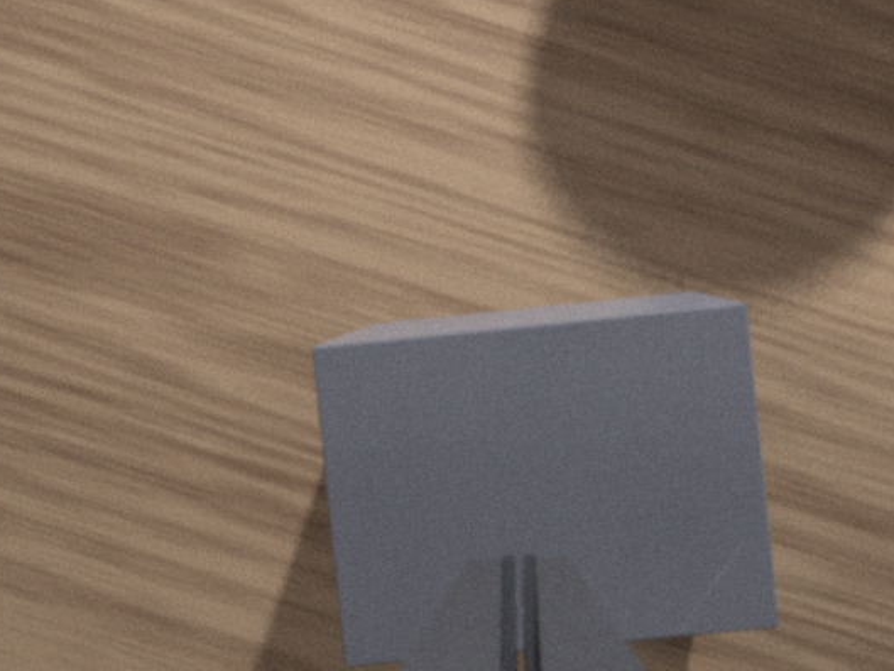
Judging by the wrist camera, the tool tip reaches alignment with the spot at pixel 869,622 by moving down.
The Euclidean distance from the gripper fingertips to the spot at pixel 769,453 is 5 inches.
The planar move that aligns the end effector with the spot at pixel 70,210 is 4 inches to the left and 1 inch up.
The TCP must translate sideways to align with the spot at pixel 869,622, by 3 inches to the right.
